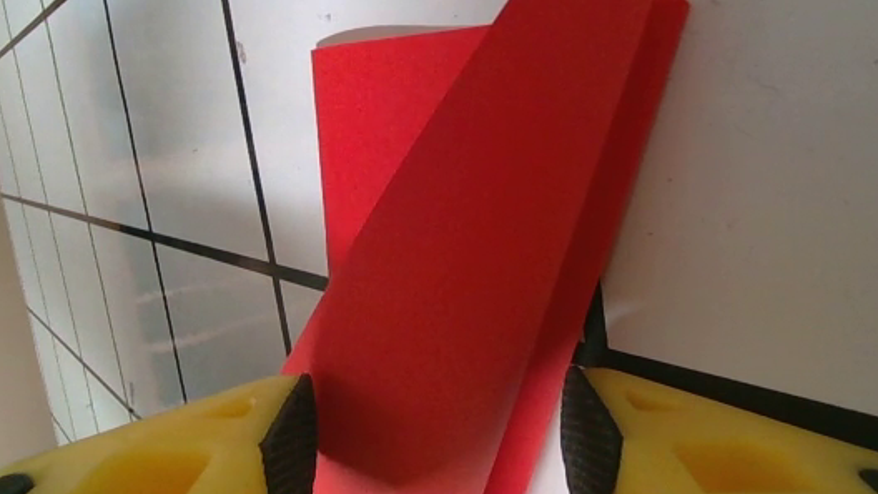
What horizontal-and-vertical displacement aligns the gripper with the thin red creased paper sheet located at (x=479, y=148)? 0.5 cm to the right and 3.6 cm up.
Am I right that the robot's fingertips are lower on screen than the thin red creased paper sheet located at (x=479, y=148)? Yes.
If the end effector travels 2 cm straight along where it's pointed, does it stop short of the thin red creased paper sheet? No.
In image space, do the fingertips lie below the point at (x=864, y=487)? No.
